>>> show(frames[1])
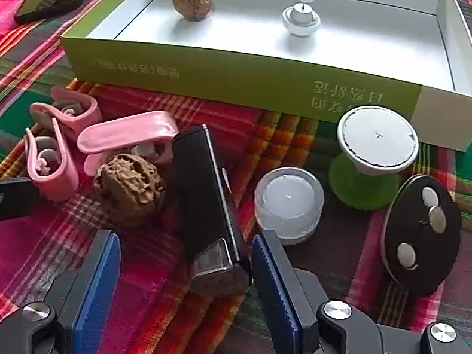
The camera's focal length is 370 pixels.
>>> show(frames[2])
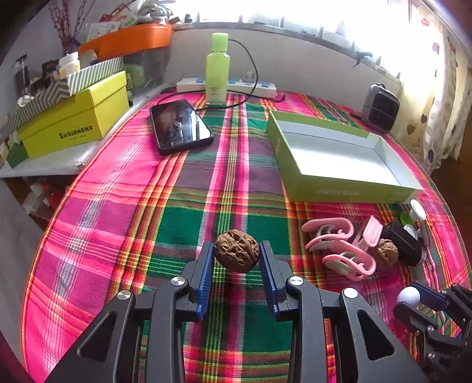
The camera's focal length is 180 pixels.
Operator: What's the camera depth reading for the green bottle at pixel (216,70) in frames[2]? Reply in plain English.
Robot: Maybe 27.6 centimetres.
